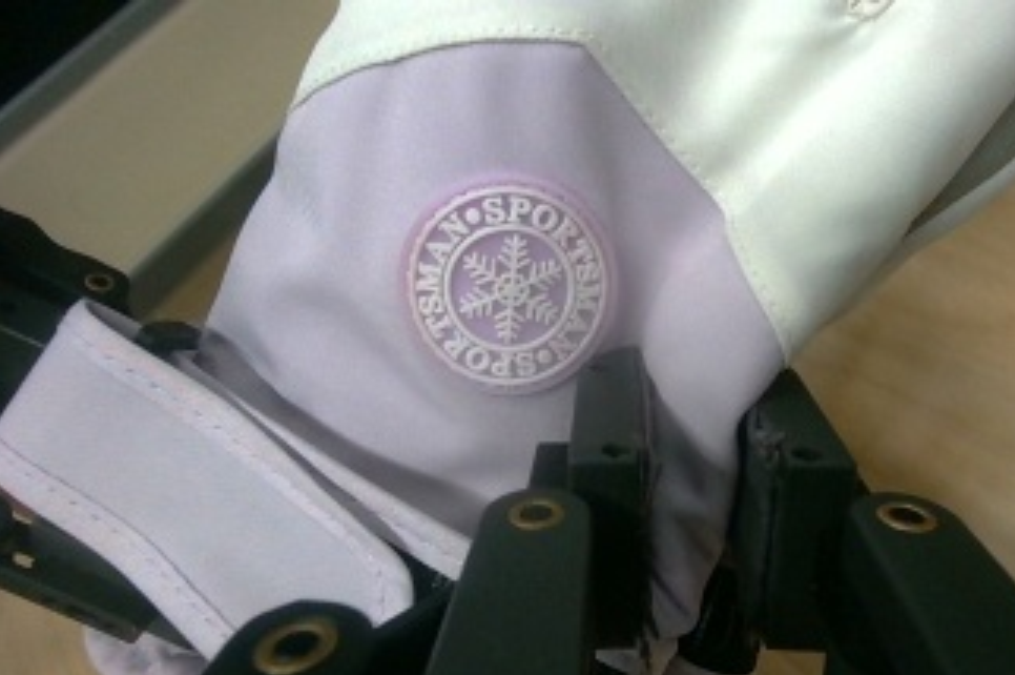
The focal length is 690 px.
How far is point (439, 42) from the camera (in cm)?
8.5
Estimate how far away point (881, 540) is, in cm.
6.8
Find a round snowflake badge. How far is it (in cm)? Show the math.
Location: (509, 288)
Opposite edges: (509, 184), (509, 389)
Size in the image = 389 - 184 = 205 px
True size: about 2.8 cm
Distance = focal length * true size / size in the image = 690 * 2.8 / 205 = 9.4 cm
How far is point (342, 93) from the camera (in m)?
0.089
